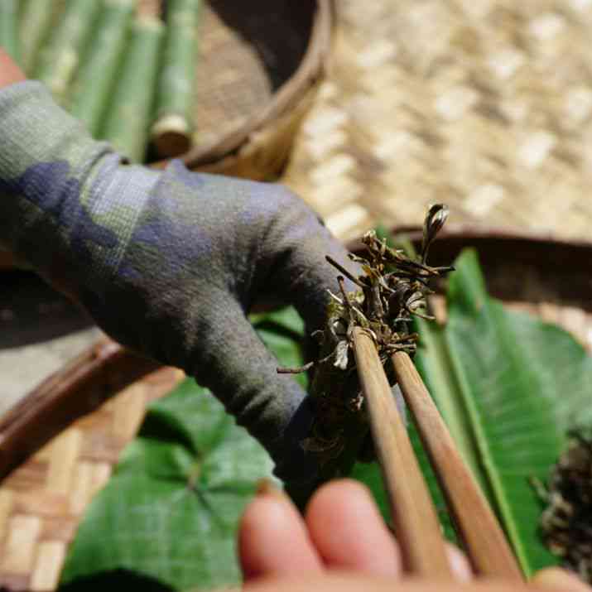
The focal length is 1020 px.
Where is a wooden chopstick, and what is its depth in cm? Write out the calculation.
Location: (401, 470)
Edges: (356, 327), (435, 578)
Size in the image = √((435 - 356)² + (578 - 327)²) = 263 px
Real size ≈ 7.2 cm
Distance = focal length × real size / size in the image = 1020 × 7.2 / 263 = 27.9 cm
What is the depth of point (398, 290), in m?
0.37
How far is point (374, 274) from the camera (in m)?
0.37
